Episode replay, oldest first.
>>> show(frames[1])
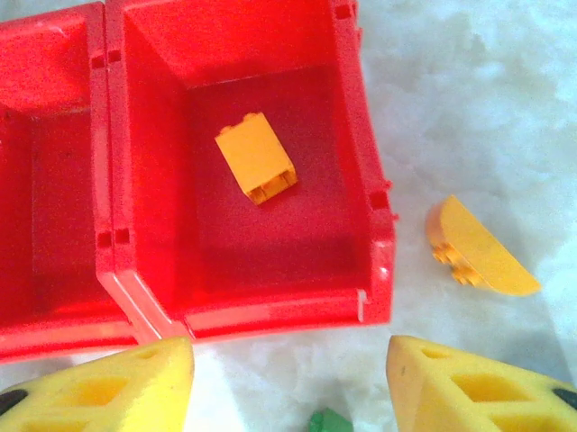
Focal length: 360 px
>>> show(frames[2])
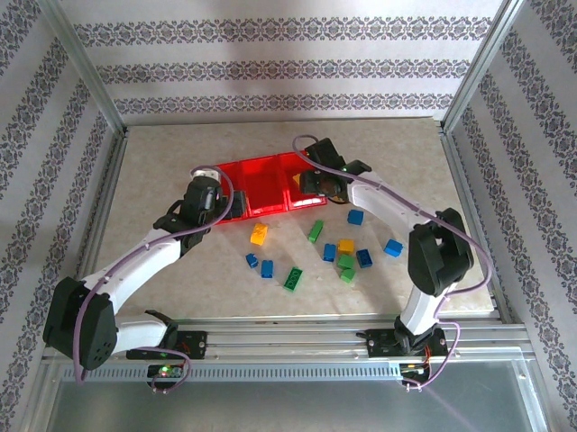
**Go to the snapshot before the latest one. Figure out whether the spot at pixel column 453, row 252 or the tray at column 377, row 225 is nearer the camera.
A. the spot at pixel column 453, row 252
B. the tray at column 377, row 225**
B

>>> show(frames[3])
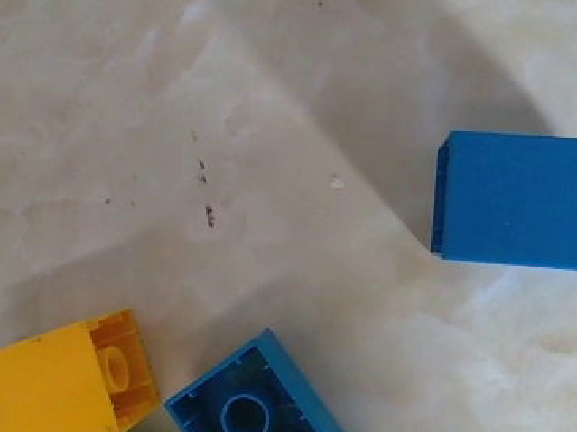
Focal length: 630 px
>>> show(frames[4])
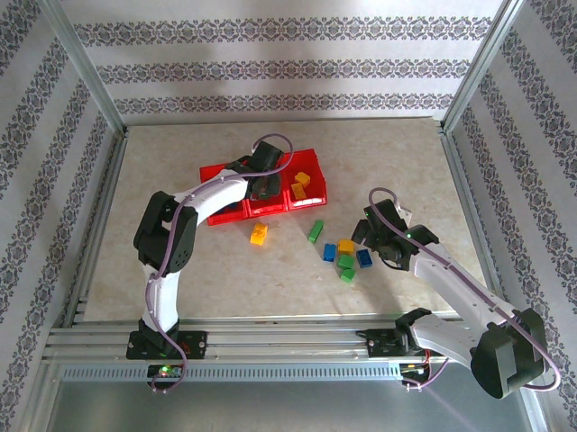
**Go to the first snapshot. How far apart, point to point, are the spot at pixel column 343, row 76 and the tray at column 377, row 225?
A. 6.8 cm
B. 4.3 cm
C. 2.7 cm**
A

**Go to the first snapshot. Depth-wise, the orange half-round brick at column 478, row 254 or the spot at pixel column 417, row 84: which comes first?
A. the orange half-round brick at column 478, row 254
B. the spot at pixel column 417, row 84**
A

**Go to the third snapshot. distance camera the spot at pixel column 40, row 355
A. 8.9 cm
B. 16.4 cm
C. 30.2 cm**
B

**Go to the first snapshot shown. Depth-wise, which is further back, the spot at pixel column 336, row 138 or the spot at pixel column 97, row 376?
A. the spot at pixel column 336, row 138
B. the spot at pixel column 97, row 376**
A

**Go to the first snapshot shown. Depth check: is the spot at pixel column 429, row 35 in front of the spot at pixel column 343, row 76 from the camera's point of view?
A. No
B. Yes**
A

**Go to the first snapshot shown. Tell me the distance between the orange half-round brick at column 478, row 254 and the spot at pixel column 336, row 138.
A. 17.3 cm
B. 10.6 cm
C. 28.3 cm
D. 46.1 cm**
B

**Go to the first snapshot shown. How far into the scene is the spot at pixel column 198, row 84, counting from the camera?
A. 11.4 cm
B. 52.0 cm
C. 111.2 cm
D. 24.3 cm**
D

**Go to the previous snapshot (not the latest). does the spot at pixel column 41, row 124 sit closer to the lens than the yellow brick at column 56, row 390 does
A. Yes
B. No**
B

